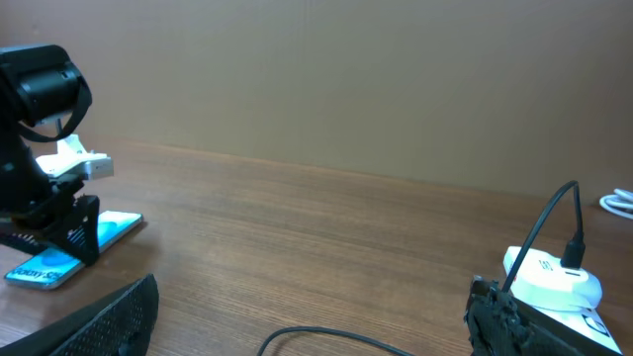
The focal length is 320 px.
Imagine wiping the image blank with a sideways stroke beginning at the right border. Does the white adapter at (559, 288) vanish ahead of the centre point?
yes

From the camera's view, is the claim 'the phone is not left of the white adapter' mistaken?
yes

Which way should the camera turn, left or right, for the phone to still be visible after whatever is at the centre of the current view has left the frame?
left

